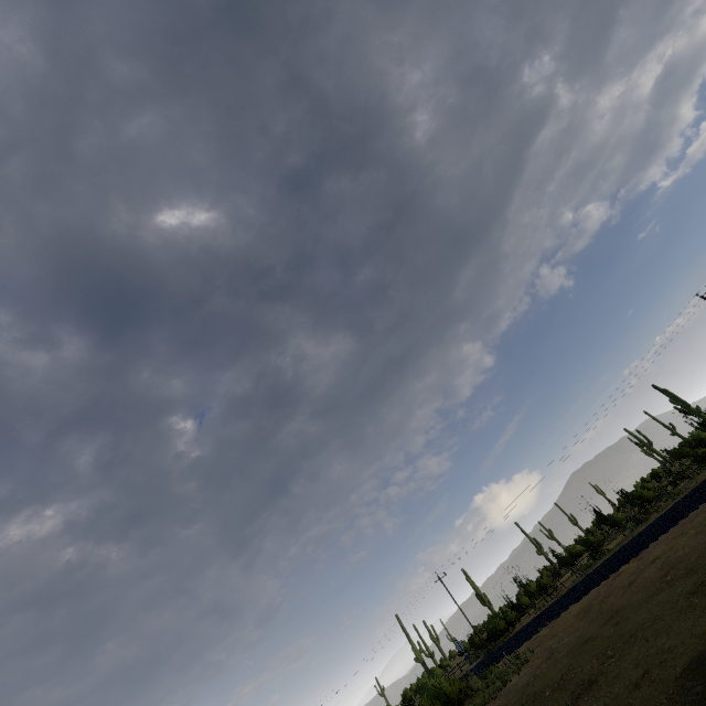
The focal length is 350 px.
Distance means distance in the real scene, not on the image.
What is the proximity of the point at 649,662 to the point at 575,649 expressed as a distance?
7.30 meters

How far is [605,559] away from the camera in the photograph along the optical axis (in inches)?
1099

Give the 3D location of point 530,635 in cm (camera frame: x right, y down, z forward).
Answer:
(1229, 1964, 2450)

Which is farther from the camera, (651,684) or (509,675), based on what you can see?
(509,675)

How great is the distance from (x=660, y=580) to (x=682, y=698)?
873cm

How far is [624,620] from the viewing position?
13.4 metres

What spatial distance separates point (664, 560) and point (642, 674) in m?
8.99

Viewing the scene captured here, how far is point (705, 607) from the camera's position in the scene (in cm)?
945

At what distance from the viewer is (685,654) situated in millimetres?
8359

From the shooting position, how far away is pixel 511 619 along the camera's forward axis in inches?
1394

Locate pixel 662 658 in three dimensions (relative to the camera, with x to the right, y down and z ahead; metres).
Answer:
(7.94, 7.82, 9.05)

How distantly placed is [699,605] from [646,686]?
3.01 metres

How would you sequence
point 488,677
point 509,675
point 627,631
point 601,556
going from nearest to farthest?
point 627,631 → point 509,675 → point 488,677 → point 601,556

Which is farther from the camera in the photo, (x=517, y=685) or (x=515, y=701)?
(x=517, y=685)

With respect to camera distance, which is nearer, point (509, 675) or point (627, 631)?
point (627, 631)

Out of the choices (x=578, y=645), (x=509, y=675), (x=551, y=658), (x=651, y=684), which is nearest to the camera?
(x=651, y=684)

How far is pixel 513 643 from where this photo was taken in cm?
2748

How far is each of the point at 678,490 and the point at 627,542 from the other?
547cm

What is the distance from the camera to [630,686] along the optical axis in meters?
9.12

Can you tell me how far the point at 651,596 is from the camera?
13.2 meters

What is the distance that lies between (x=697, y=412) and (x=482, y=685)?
1840 inches

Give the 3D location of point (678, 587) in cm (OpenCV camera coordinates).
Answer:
(1098, 790, 1189)

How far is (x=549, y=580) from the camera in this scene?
132 ft
